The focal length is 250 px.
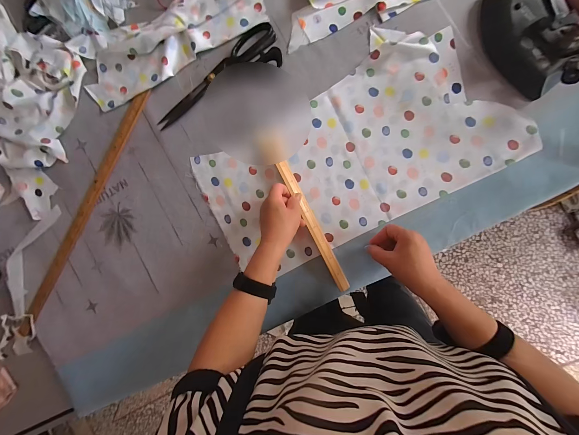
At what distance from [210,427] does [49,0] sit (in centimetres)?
90.5

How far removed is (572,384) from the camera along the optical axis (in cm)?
30.3

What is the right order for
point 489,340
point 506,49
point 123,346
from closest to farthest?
point 489,340 < point 506,49 < point 123,346

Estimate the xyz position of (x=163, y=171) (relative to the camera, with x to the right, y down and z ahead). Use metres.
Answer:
(-0.277, -0.100, 0.550)

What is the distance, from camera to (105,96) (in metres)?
0.561

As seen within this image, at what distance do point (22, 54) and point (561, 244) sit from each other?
6.952ft

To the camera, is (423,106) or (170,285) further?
(170,285)

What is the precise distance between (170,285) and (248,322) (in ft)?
0.924

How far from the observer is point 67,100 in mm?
570

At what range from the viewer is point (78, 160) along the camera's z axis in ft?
1.893

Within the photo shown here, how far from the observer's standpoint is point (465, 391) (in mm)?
226

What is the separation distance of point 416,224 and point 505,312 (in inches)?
49.07

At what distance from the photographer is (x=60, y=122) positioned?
574 millimetres

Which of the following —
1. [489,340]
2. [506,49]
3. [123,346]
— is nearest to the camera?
[489,340]

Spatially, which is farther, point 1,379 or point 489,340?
point 1,379

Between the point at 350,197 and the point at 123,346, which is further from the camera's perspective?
the point at 123,346

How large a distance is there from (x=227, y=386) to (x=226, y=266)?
0.852 feet

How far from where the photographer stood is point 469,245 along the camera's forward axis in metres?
1.255

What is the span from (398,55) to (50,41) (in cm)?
77.4

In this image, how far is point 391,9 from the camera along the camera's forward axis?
47.0cm

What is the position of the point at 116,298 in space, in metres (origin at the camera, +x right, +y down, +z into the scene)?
(-0.399, 0.187, 0.577)

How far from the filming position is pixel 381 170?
48.3 centimetres

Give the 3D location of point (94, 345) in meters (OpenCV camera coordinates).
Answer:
(-0.454, 0.299, 0.586)
